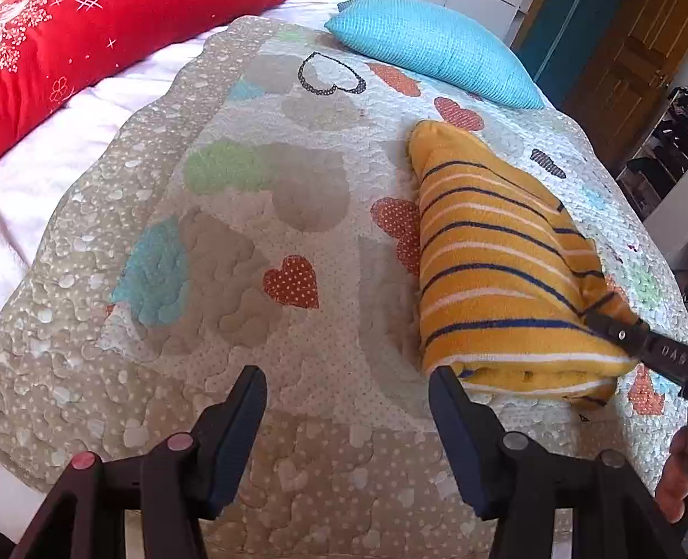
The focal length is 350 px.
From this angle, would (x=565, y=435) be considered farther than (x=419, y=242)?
No

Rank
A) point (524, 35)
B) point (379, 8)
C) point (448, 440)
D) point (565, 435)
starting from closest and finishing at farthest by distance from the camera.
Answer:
point (448, 440), point (565, 435), point (379, 8), point (524, 35)

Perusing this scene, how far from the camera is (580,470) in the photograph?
0.204ft

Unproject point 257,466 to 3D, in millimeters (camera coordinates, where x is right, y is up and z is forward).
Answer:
(-49, -104, 172)

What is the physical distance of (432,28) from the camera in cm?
47.9

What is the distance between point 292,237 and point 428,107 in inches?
13.93

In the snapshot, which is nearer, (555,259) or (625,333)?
(625,333)

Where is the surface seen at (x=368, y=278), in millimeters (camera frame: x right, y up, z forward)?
(19, 1, 269)

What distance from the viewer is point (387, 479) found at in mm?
181

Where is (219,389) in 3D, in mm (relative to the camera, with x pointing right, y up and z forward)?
(-75, -65, 192)

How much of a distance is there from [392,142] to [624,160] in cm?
248.3

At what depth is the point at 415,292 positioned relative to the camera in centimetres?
27.0

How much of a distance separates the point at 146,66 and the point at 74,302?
44.7cm

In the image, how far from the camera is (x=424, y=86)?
20.43 inches

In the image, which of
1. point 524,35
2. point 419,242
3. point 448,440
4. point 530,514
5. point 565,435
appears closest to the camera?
point 530,514

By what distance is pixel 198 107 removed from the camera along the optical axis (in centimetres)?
35.5

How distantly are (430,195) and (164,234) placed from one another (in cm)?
22.2

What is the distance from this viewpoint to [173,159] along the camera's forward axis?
28.9cm

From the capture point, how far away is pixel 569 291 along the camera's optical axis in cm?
23.1

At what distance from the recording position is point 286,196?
302 mm

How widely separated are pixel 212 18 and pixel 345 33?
10.41 inches

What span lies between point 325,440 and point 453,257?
0.470 ft
